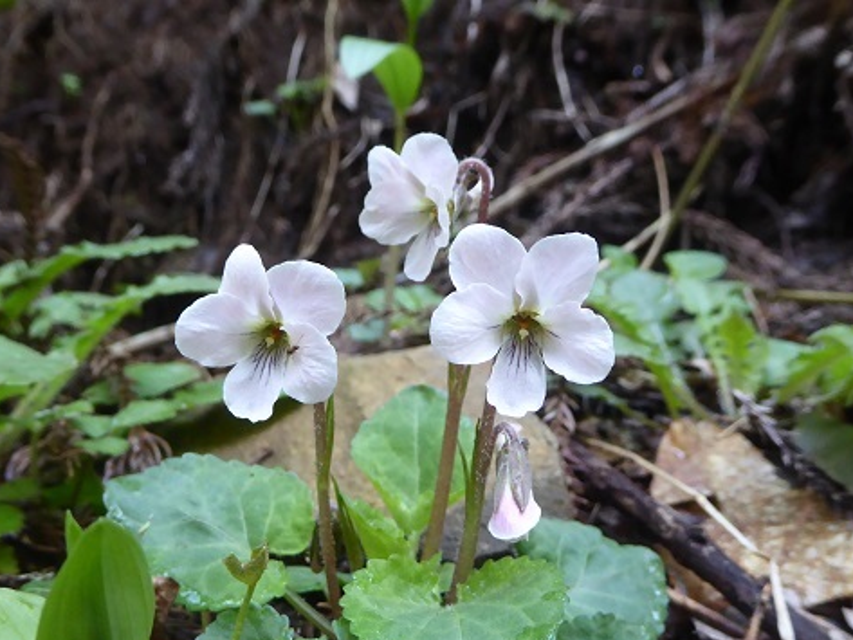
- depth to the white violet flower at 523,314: 0.10 m.
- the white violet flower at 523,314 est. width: 0.02 m.
